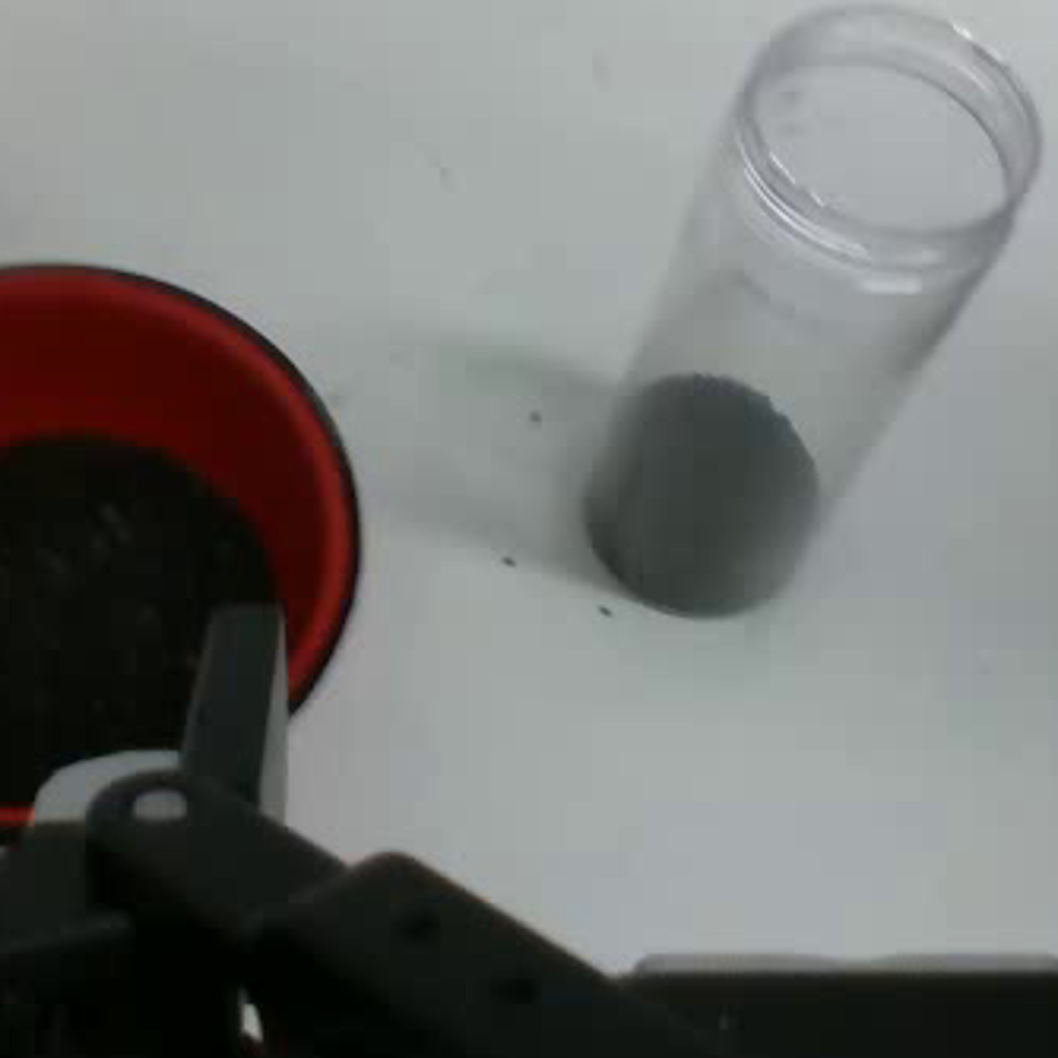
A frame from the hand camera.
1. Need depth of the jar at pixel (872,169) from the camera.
41.3 cm or so.
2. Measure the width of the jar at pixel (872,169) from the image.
The jar at pixel (872,169): about 5.9 cm.
